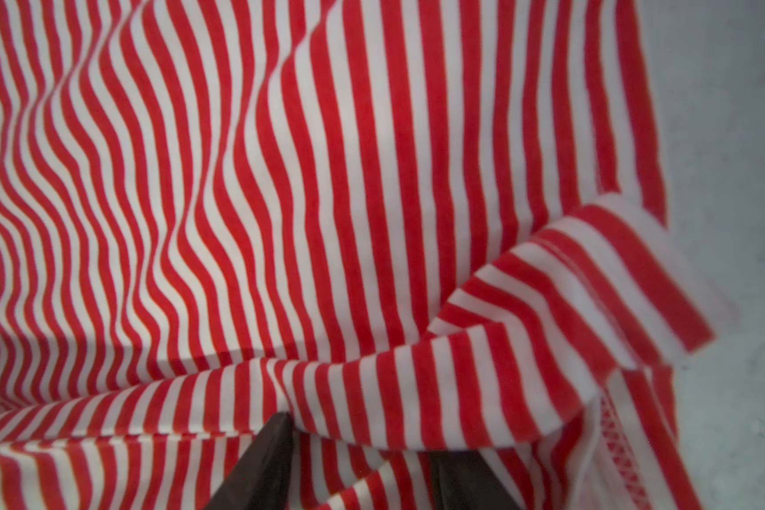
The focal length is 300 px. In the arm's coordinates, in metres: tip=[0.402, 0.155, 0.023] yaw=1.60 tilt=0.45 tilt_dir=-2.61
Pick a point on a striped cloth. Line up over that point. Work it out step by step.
Striped cloth: pixel (329, 212)
Spot straight below the gripper: (354, 426)
Offset right in the image ≈ -0.009 m
Offset up in the image ≈ 0.063 m
Image right, in the arm's axes = (cos(yaw), sin(yaw)) = (cos(1.60), sin(1.60)) = (-0.029, 1.000)
Image up, in the arm's axes = (-sin(yaw), cos(yaw)) = (-1.000, -0.029)
Move = offset right · image right + offset up · image up = -0.009 · (-0.029, 1.000) + 0.063 · (-1.000, -0.029) = (-0.063, -0.011) m
Target = tip + move = (0.402, 0.155) + (-0.063, -0.011) = (0.339, 0.144) m
Length of the move = √((-0.063)² + (-0.011)²) = 0.064 m
Lined up before the move (within 0.02 m)? 0.064 ≥ 0.02, so no
